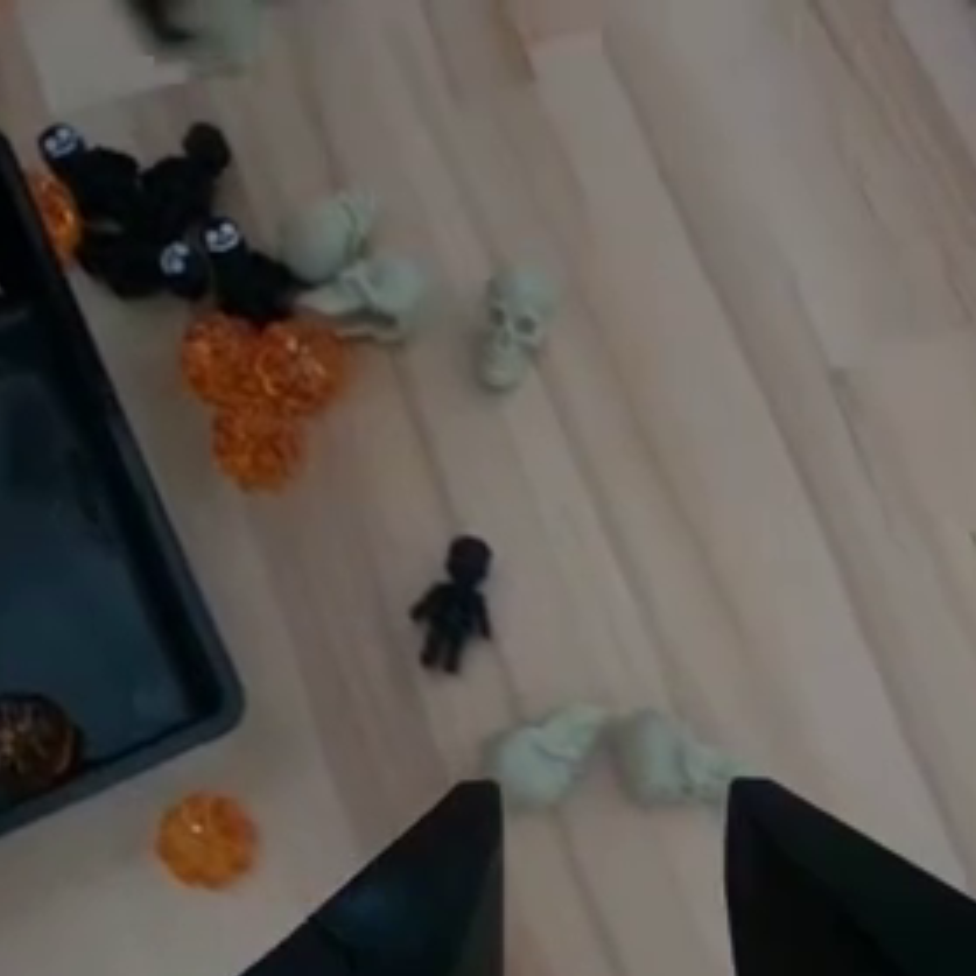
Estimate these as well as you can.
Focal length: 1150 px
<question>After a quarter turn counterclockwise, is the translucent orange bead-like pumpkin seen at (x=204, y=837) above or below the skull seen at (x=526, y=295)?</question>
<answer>below</answer>
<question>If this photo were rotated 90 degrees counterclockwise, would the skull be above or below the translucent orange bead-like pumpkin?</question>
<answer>above</answer>
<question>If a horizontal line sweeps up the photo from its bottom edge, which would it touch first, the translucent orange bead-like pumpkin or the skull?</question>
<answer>the translucent orange bead-like pumpkin</answer>
